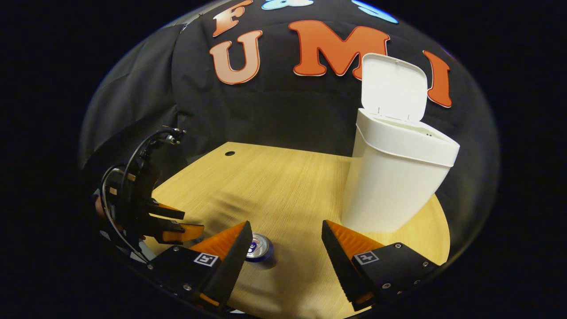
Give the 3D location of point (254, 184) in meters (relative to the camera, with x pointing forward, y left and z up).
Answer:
(0.481, 0.106, -0.081)

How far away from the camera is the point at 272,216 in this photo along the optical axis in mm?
357

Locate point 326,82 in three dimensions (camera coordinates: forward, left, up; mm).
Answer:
(413, -151, 330)

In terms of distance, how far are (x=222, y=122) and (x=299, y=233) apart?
0.704 m

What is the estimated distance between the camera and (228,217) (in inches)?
13.73

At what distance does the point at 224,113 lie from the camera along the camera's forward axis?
25.94 inches

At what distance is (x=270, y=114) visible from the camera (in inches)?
23.55

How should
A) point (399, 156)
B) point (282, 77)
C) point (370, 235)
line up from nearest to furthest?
point (399, 156)
point (370, 235)
point (282, 77)

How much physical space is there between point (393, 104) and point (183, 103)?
0.903 meters

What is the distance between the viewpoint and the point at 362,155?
0.734ft

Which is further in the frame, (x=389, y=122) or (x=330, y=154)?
(x=330, y=154)

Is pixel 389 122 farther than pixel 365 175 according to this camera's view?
Yes

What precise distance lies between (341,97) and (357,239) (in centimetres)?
51.0

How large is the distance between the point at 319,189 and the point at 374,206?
233 millimetres

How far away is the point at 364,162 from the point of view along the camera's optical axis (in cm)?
21.2

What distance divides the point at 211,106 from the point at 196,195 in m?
0.531

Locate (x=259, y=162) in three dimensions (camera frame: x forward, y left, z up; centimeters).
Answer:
(60.8, 10.9, 0.6)

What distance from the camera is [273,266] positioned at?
22.4 centimetres

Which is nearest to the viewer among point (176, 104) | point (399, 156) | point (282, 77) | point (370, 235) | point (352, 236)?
point (352, 236)

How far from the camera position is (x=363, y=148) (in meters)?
0.224

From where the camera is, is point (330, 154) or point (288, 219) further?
point (330, 154)

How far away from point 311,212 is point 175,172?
2.694ft

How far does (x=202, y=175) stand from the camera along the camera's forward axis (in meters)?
0.526
